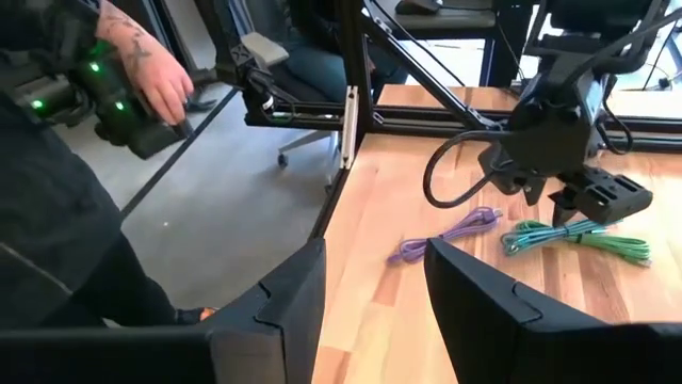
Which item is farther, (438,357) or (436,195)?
(436,195)

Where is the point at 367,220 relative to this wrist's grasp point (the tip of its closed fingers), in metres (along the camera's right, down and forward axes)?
(0.021, 0.027, 0.450)

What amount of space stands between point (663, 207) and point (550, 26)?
0.389 meters

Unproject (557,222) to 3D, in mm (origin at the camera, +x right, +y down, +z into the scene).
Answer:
(247, 36, 401)

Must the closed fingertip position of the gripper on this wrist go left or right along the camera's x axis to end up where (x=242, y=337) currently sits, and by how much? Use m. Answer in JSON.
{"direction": "left", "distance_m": 0.024}

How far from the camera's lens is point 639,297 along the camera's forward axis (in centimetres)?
41.5

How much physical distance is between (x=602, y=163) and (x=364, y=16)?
456 millimetres

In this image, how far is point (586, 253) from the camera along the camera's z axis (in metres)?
0.463

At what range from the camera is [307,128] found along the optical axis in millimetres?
761

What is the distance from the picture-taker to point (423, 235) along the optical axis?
1.713 ft

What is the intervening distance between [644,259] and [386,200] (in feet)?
1.165

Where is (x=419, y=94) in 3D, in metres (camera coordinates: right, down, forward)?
(0.159, -0.216, 0.763)

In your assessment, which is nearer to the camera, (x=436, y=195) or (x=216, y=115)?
(x=436, y=195)

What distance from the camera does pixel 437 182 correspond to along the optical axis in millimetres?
591

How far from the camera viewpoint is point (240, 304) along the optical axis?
0.065m

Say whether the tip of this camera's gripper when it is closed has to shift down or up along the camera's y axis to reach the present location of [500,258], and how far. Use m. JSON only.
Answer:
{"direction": "down", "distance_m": 0.074}

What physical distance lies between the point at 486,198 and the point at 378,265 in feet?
0.682

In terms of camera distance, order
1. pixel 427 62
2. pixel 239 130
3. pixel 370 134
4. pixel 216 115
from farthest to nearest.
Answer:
1. pixel 216 115
2. pixel 239 130
3. pixel 370 134
4. pixel 427 62

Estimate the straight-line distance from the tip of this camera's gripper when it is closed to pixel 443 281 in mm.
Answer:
25

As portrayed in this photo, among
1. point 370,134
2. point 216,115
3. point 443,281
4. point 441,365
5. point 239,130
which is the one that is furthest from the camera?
point 216,115

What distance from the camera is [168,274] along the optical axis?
1574mm

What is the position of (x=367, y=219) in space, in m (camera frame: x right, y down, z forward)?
(0.032, 0.044, 0.559)

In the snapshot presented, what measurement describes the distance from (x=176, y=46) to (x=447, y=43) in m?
2.216

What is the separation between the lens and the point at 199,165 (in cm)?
210.2

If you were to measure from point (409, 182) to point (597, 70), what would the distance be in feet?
1.171

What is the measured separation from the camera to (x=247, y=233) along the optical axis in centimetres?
167.5

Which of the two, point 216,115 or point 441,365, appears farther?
point 216,115
